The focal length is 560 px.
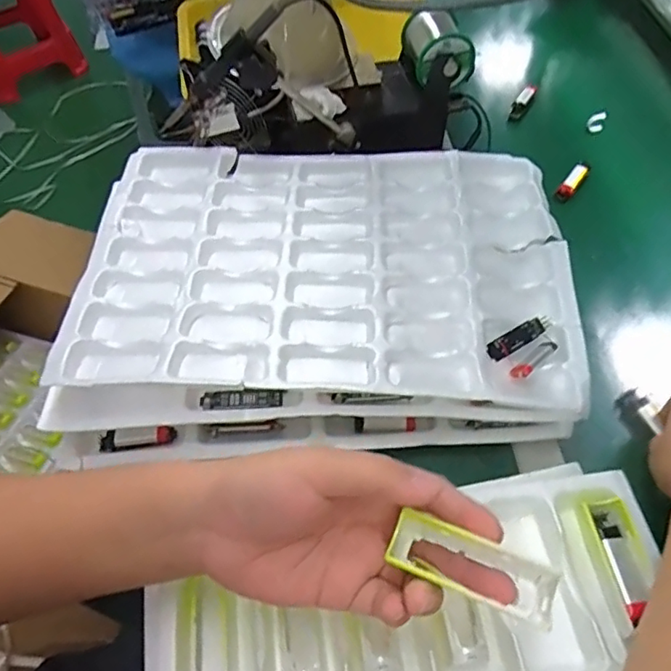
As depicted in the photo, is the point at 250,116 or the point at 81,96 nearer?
the point at 250,116

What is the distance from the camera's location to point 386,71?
2.416ft

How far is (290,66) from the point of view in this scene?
65.5cm

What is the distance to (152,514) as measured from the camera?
291mm

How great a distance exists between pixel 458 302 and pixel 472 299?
13mm

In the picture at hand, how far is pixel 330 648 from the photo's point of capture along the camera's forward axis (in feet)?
1.11

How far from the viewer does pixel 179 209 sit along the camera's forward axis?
0.60m

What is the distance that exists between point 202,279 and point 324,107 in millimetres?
258

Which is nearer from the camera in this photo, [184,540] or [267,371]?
[184,540]

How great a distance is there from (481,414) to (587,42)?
88.1 centimetres

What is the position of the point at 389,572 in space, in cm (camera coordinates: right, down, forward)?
(2.8, 12.5, 29.7)

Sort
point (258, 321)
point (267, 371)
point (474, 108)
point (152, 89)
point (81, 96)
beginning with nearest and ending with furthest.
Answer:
point (267, 371) → point (258, 321) → point (474, 108) → point (152, 89) → point (81, 96)

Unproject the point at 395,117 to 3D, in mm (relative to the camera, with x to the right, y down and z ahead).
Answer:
(71, -260, 672)

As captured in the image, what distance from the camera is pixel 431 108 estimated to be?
2.236 feet

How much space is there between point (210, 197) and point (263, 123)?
121mm

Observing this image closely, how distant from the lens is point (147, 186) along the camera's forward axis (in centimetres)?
62.3

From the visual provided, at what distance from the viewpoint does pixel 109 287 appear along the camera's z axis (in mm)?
533

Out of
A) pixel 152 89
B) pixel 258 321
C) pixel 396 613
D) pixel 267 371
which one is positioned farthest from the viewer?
pixel 152 89

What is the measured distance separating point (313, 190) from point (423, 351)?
240mm

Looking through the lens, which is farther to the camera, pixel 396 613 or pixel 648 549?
pixel 648 549

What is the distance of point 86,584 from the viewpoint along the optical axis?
317mm

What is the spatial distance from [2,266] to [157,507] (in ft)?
3.89

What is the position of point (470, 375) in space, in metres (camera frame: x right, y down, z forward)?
(0.115, 0.034, 0.478)
